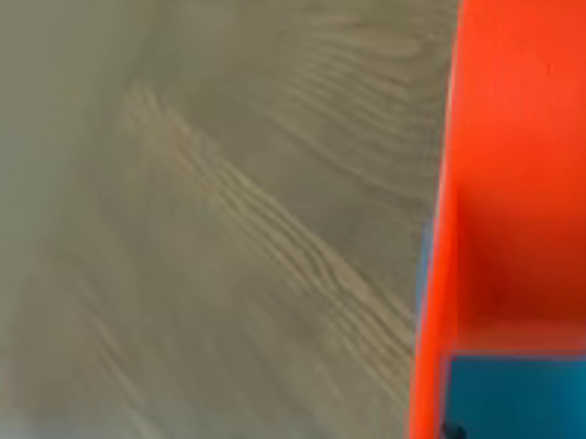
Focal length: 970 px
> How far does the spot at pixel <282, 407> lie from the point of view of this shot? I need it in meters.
0.512 meters.
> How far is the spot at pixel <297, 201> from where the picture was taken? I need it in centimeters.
57.9 centimeters.
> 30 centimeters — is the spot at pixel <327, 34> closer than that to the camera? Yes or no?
No.
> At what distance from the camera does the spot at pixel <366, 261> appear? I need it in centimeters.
49.3 centimeters.
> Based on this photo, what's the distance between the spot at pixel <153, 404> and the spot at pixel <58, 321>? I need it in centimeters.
25.1 centimeters.
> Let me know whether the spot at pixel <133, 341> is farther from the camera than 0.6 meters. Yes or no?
Yes.
